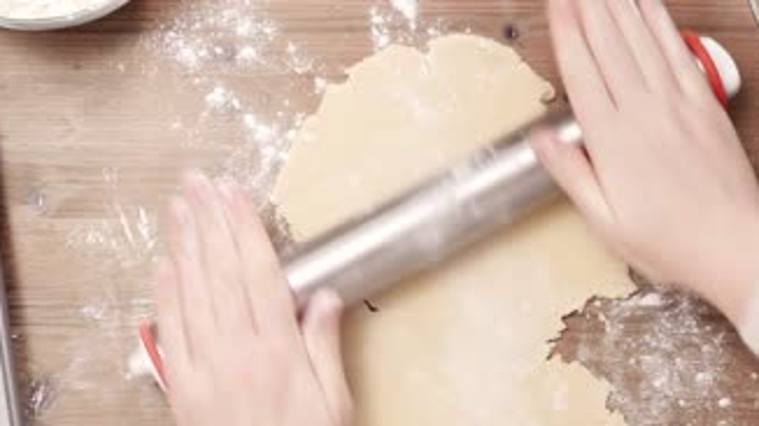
Tell me how far into the scene the rolling pin at x=443, y=210 sits, measured from the camera.
(1) 117 centimeters (2) 305 centimeters (3) 189 centimeters
1
Checking: how far is point x=303, y=268 from my camera right now?
(1) 82 centimeters (2) 57 centimeters (3) 167 centimeters (4) 117 centimeters
4
Is the gap between the camera and point x=562, y=126 smaller than 200 centimeters?
(1) Yes (2) No
1
